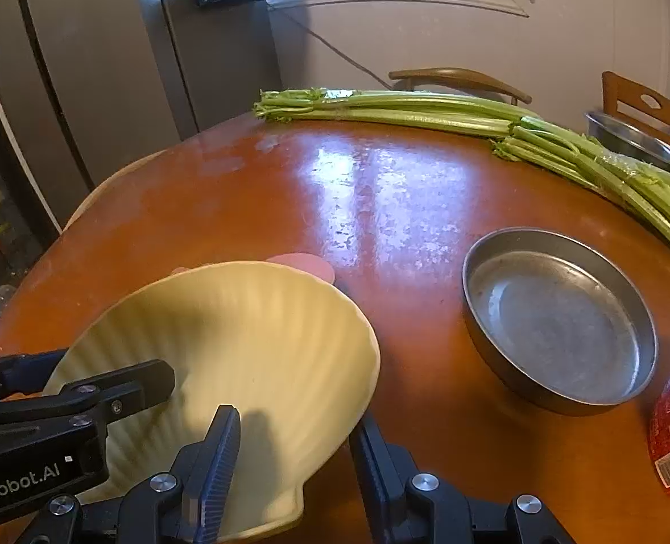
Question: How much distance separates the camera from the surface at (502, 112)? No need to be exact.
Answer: 39 centimetres

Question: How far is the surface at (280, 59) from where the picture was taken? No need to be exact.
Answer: 119 centimetres

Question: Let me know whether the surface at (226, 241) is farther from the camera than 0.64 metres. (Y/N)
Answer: N

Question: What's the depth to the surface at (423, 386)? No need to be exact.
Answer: 16 centimetres

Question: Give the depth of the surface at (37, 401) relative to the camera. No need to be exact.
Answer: 7 centimetres

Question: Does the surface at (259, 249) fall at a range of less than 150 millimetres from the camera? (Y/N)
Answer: N

